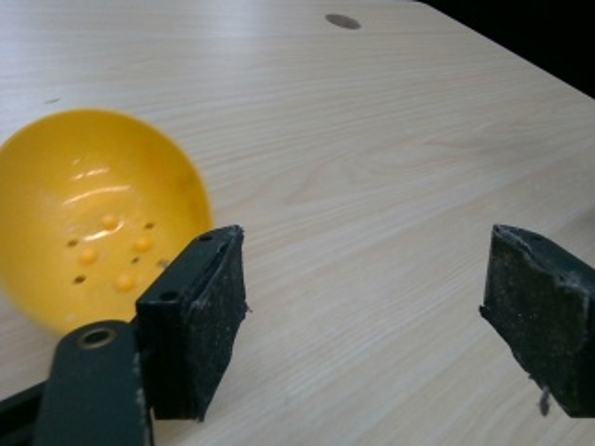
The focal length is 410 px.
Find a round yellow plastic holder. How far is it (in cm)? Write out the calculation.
Pixel: (95, 210)
Endpoints: (10, 297), (155, 130)
Span in pixels = √((155 − 10)² + (297 − 130)²) = 221 px
Actual span ≈ 8.8 cm
Depth = focal length × actual span / span in pixels = 410 × 8.8 / 221 = 16.3 cm
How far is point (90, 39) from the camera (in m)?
0.353
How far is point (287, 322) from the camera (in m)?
0.197
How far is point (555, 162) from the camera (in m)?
0.404
